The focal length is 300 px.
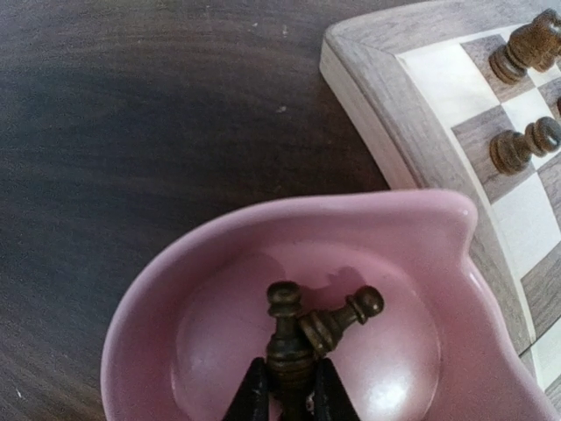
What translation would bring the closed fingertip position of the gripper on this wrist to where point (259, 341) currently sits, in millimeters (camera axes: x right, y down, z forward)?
(-12, -10, 4)

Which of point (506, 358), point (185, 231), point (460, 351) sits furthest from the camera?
point (185, 231)

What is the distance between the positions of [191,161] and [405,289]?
0.312ft

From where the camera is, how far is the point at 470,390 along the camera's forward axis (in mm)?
76

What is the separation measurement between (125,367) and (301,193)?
0.087 metres

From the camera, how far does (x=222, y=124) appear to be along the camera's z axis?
0.376 feet

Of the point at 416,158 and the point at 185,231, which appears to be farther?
the point at 185,231

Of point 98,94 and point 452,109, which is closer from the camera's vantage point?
point 452,109

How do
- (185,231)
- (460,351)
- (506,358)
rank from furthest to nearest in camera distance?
1. (185,231)
2. (460,351)
3. (506,358)

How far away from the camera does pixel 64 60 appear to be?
121 mm

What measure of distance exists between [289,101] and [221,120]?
0.096 ft

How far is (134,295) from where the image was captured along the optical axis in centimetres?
7.0

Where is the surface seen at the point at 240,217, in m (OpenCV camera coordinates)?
(-0.012, -0.001, 0.071)

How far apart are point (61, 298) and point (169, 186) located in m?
0.078

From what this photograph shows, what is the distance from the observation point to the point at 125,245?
0.362ft

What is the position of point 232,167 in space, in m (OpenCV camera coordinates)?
(-0.022, -0.020, 0.113)

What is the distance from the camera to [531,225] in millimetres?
85

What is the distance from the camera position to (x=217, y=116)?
0.378 ft

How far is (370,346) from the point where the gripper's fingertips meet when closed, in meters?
0.029

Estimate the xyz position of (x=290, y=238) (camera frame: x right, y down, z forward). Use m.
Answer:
(0.001, 0.006, 0.092)

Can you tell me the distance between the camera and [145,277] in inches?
2.76

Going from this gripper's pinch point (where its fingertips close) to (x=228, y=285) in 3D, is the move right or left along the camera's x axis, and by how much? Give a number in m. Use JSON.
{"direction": "left", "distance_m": 0.022}

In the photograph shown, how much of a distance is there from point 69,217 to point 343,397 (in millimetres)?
133

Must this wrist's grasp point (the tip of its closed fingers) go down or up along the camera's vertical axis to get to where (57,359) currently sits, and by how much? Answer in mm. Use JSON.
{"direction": "down", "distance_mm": 17}

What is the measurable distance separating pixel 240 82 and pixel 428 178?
8.5 cm

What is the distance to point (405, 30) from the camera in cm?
9.3
